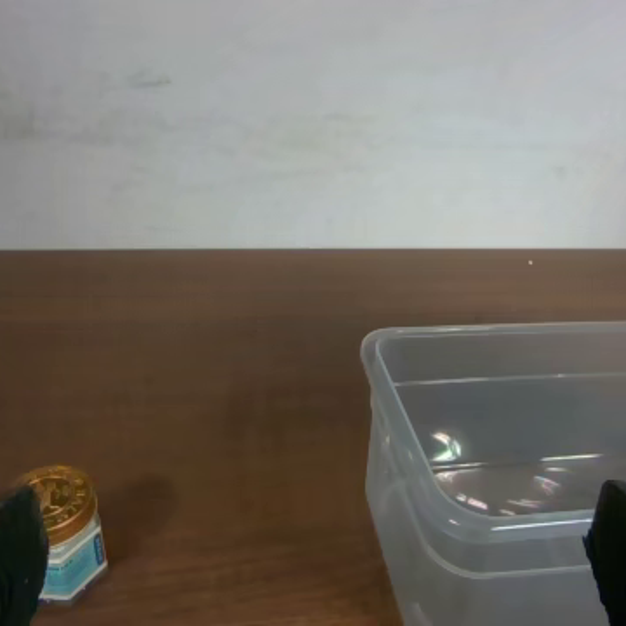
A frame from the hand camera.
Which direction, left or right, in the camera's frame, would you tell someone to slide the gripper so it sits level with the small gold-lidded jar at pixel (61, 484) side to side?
left
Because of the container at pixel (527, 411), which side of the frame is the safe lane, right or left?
left
